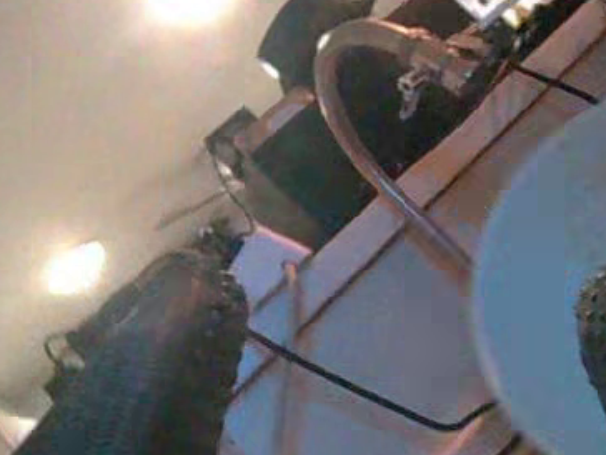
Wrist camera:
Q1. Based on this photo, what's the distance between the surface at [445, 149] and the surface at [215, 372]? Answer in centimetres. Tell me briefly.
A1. The Euclidean distance from the surface at [445, 149] to the surface at [215, 372] measures 59.3 cm.

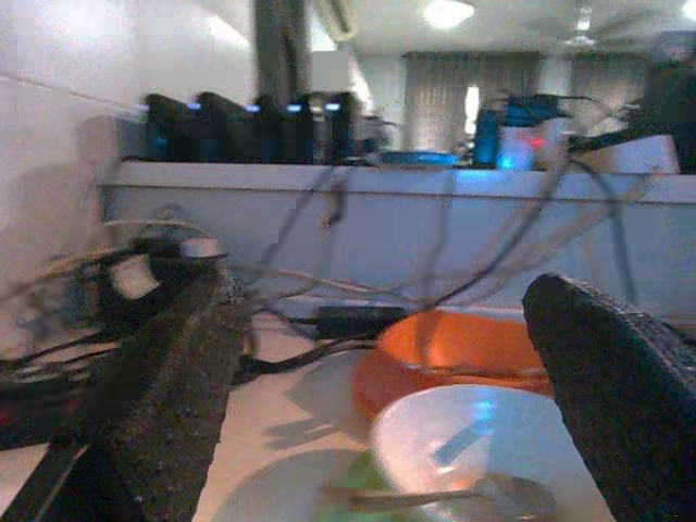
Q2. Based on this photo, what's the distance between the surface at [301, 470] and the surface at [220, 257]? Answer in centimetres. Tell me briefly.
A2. The Euclidean distance from the surface at [301, 470] to the surface at [220, 257] measures 35.9 cm.

